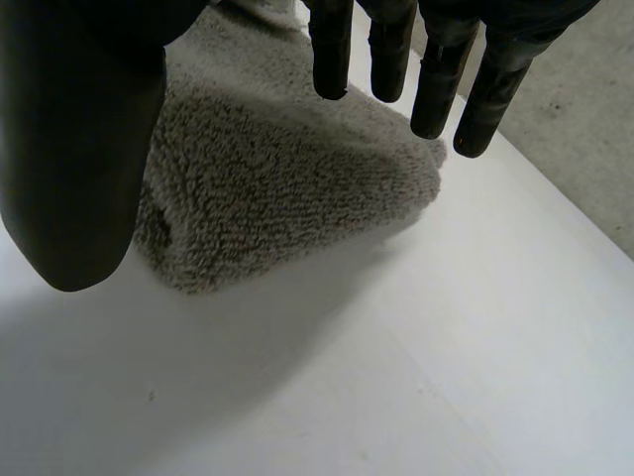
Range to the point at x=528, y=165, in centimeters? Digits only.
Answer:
58.5
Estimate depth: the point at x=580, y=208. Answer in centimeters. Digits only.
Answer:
58.1
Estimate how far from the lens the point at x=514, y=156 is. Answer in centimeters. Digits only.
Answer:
57.7
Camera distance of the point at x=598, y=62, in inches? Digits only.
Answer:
20.7
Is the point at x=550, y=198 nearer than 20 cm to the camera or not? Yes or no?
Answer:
no
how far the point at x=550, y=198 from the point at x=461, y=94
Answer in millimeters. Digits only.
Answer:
221
